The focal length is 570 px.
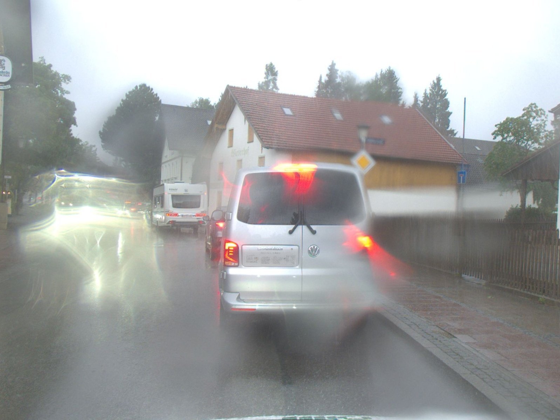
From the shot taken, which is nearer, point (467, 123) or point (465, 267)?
point (465, 267)

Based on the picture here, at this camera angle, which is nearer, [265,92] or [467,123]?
[467,123]

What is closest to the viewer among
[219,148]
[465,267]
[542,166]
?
[465,267]

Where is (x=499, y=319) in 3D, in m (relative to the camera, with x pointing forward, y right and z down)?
(7.11, 2.79, 1.32)

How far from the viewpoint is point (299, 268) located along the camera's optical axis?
6.31m

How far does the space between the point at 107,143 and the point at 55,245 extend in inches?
2407

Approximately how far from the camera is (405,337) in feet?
20.4

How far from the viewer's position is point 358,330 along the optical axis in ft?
20.5

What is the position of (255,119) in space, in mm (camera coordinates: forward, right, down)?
(36594, -1567, -5588)

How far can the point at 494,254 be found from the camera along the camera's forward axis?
1036 centimetres

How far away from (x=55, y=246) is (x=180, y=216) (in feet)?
36.6

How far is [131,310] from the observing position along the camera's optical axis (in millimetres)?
8178

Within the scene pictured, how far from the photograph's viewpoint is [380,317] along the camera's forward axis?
6.28 meters

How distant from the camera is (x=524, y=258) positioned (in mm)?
9359

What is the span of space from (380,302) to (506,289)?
175 inches

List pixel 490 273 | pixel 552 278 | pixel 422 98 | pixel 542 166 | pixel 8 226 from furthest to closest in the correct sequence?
pixel 8 226, pixel 542 166, pixel 422 98, pixel 490 273, pixel 552 278

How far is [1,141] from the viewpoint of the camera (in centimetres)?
2556

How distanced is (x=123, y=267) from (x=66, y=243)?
7690 millimetres

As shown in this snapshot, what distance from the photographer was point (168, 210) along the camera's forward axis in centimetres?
2948

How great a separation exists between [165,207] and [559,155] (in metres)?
18.9

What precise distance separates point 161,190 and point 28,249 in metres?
13.2

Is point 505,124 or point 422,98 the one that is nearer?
point 422,98

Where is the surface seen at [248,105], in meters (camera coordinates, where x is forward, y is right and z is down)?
(38.26, -2.13, -6.72)
